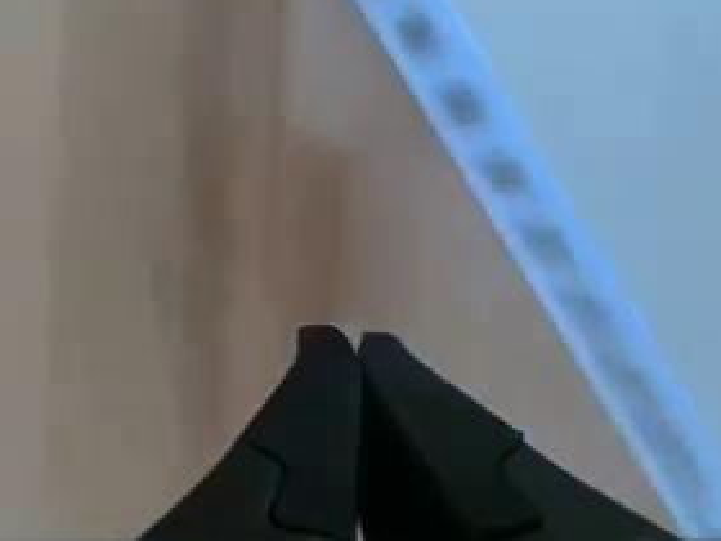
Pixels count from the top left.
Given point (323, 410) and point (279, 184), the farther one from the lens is point (279, 184).
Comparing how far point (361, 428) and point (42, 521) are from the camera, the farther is point (42, 521).
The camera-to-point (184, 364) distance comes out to 17.1 cm.
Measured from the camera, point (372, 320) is 17.5 cm away.
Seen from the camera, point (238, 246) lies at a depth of 16.9 cm.
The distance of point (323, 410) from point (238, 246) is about 9.4 cm.
